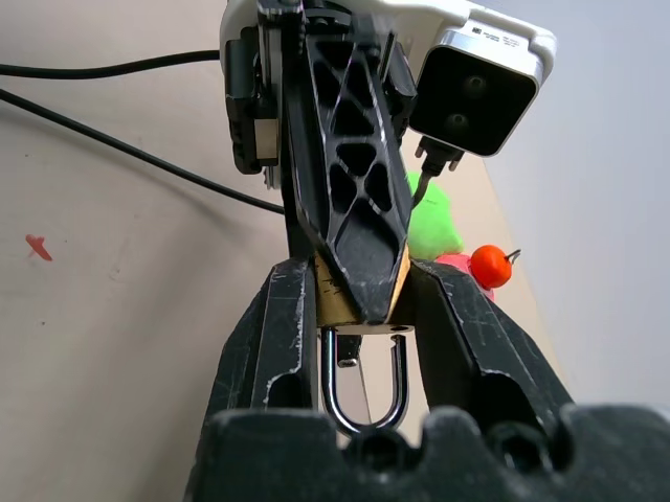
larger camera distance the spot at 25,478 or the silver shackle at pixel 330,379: The spot at 25,478
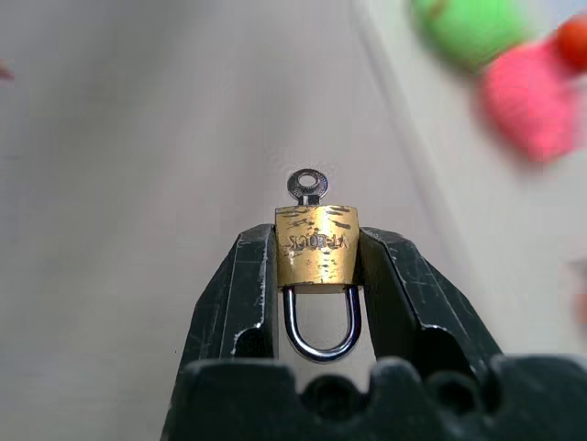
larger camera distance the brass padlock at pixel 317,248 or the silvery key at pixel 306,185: The silvery key
